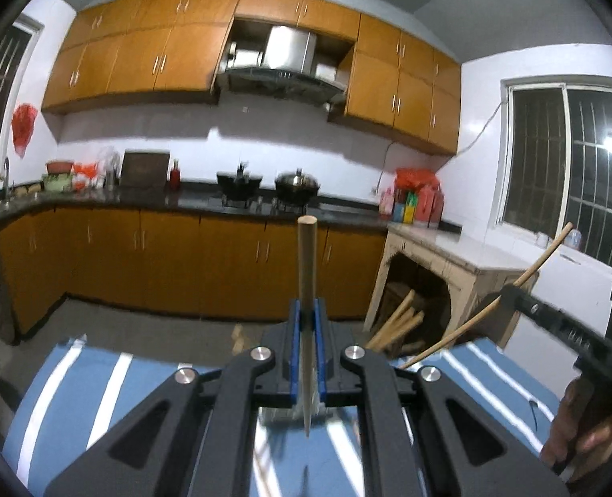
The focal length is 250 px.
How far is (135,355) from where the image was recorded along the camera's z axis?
1.007m

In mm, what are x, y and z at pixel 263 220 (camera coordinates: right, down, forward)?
(-238, -160, 1376)

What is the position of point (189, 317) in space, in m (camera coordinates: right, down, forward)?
(-0.794, 0.470, 1.498)

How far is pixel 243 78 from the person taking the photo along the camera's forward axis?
126.9 cm

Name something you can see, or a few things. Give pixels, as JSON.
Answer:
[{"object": "wooden chopstick", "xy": [306, 264]}, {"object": "blue striped cloth", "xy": [107, 380]}]

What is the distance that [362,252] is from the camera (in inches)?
62.64

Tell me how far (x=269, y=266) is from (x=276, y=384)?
142.6 cm

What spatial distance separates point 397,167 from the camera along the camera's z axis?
2.079 meters

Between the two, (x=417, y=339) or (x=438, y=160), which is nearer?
(x=417, y=339)

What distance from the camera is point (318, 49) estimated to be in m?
1.514

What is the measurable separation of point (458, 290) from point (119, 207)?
182.2cm

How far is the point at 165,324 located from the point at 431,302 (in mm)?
1667

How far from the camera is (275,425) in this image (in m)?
0.322

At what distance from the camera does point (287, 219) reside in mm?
1406

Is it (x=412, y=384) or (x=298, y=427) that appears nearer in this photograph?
(x=412, y=384)

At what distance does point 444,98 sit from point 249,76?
5.275 ft

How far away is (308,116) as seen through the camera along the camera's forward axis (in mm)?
1767

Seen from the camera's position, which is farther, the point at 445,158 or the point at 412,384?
the point at 445,158
